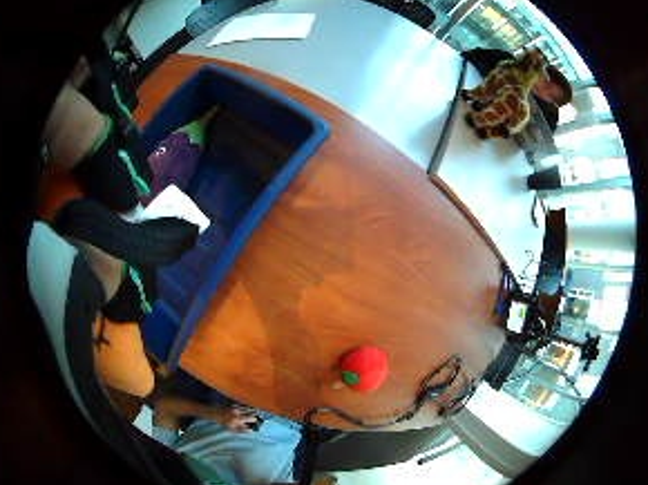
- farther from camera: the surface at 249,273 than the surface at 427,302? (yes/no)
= no
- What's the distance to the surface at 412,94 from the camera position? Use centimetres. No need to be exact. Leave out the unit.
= 28
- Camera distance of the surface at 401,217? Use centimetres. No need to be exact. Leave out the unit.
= 28
